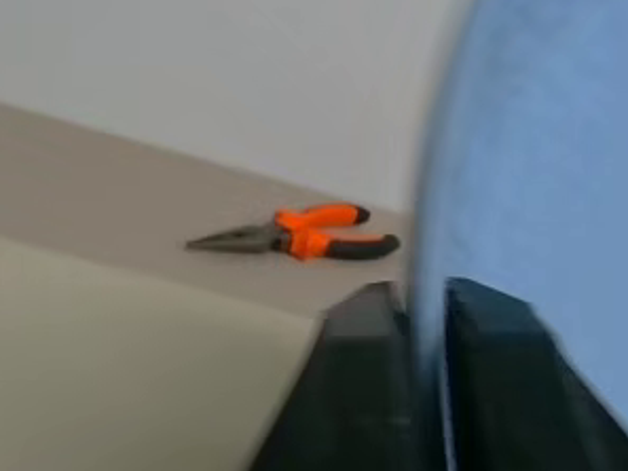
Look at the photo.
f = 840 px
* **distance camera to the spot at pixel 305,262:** 54.3 centimeters
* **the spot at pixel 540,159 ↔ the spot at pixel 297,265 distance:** 41.7 centimeters
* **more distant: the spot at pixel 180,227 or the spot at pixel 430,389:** The spot at pixel 180,227
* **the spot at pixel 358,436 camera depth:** 6.8 centimeters
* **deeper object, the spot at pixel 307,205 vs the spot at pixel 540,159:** The spot at pixel 307,205
